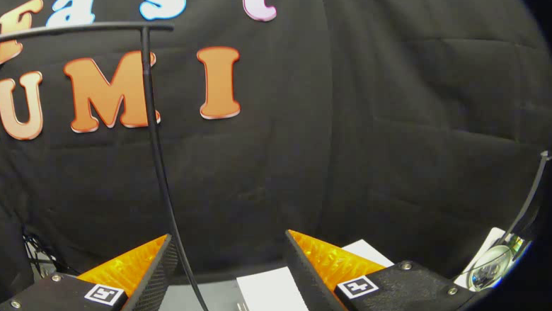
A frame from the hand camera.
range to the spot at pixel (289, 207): 127.2 cm
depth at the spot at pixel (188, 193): 96.6 cm
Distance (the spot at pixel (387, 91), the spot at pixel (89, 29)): 109.5 cm
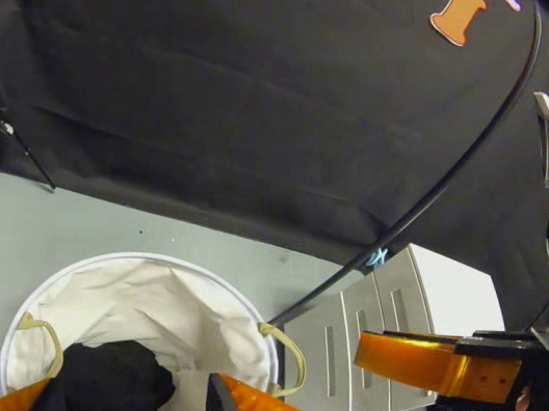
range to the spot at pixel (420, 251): 69.5 cm
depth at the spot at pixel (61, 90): 67.0 cm
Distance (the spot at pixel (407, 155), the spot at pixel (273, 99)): 45.8 cm
